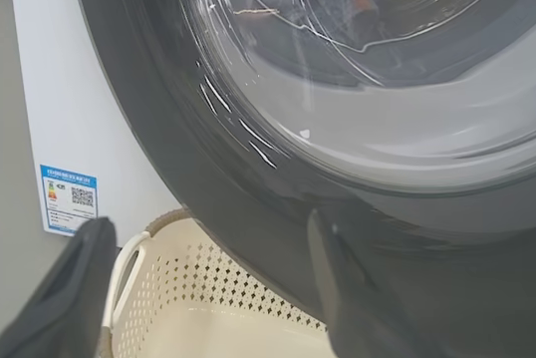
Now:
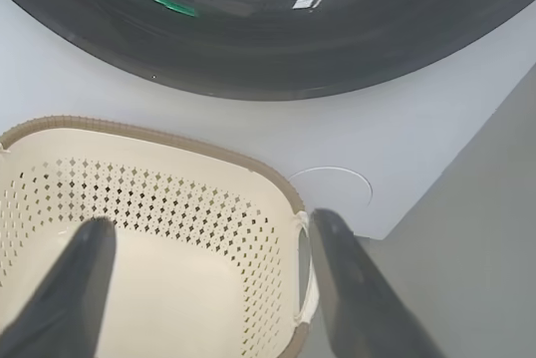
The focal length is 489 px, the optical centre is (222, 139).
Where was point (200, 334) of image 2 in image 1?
out of view
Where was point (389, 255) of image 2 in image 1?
hidden
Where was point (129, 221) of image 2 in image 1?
[243, 301]
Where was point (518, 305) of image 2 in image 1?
out of view
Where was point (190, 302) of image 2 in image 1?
out of view
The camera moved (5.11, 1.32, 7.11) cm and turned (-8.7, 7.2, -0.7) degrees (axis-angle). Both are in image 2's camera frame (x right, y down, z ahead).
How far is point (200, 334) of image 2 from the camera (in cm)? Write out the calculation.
Same point in image 1: out of view, so can't triangulate
Depth by eye ≈ 47.4 cm
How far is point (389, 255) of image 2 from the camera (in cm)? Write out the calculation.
Same point in image 1: hidden, so can't triangulate
Depth by eye ≈ 59.1 cm
